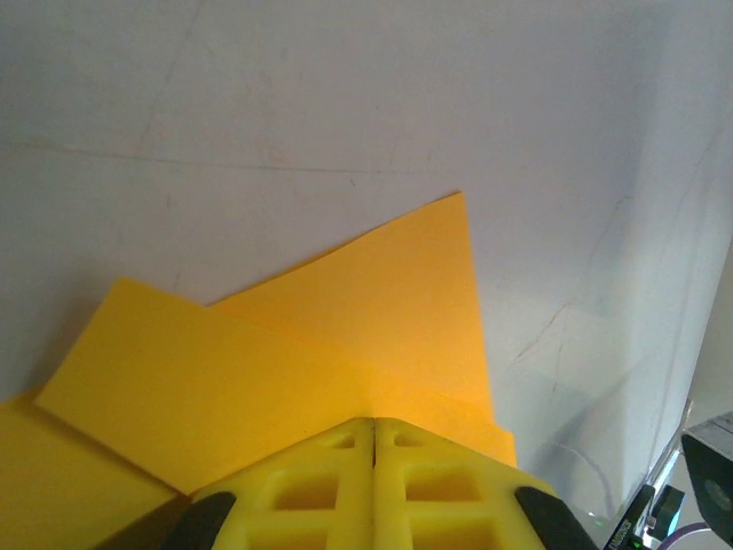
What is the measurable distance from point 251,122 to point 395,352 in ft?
0.18

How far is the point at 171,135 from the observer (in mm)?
54

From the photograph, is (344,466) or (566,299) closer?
(344,466)

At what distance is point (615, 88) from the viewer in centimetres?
14.7

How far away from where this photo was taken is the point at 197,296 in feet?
0.20

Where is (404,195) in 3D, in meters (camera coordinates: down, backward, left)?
(-0.015, -0.086, -0.007)

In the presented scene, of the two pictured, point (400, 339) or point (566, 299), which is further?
point (566, 299)

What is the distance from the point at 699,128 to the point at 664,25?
0.351ft

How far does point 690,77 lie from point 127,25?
0.811 ft

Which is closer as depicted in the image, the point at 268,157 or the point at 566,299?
the point at 268,157

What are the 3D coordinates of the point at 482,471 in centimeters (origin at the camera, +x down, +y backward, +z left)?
(3.0, -6.8, -1.8)

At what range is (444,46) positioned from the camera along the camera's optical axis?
0.08m

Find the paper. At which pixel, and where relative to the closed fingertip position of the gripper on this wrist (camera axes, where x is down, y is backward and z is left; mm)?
[345,332], offset (-24, 10, 6)

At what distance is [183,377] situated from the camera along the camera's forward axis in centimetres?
6.1

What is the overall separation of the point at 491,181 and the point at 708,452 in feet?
0.45

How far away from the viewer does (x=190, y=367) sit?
62 millimetres

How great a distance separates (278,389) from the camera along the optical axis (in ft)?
0.24

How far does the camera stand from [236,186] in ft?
0.20
